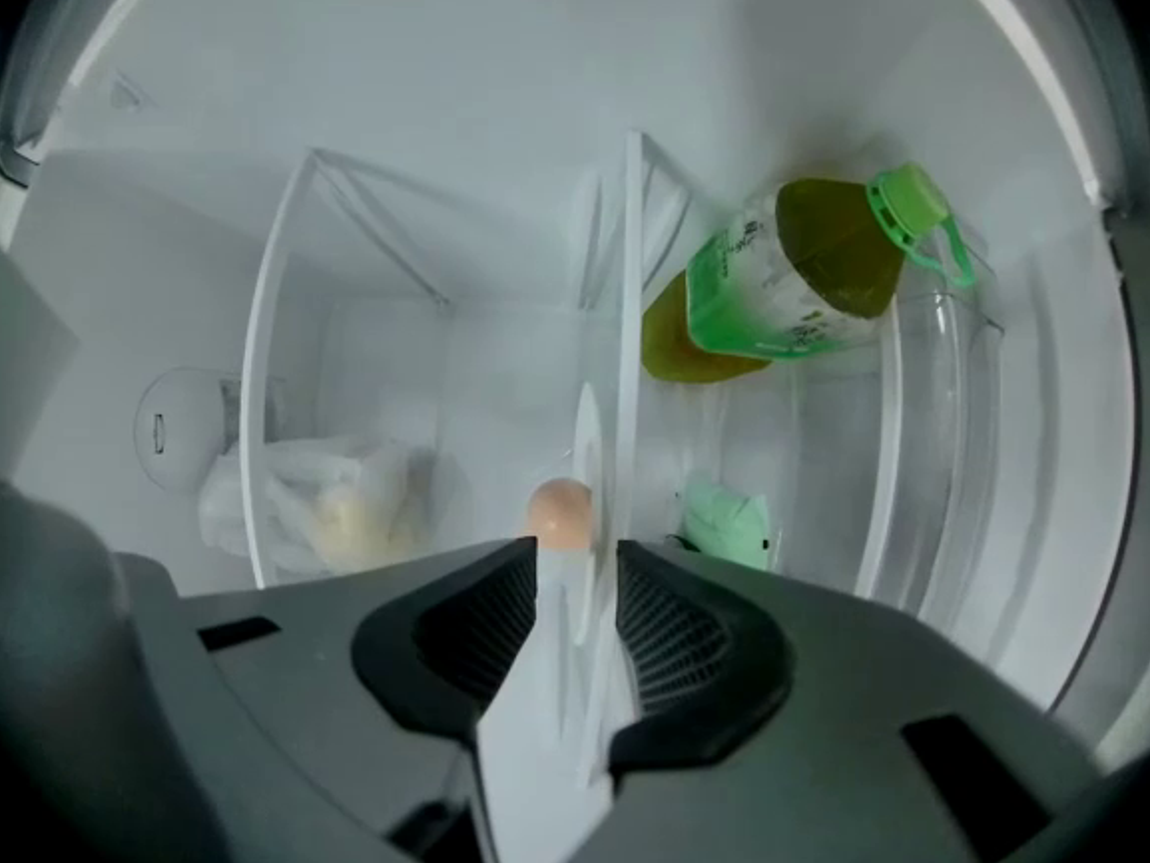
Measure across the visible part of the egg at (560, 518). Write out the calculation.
Real size: about 3.5 cm
Edges: (560, 479), (560, 549)
Size in the image = 549 - 479 = 70 px
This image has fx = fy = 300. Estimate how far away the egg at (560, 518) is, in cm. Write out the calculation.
Distance = focal length * real size / size in the image = 300 * 3.5 / 70 = 15.0 cm
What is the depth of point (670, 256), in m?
0.249
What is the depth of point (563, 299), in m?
0.383
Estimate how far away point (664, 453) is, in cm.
40.6
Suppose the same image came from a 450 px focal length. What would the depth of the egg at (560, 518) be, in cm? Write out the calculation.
Distance = focal length * real size / size in the image = 450 * 3.5 / 70 = 22.5 cm
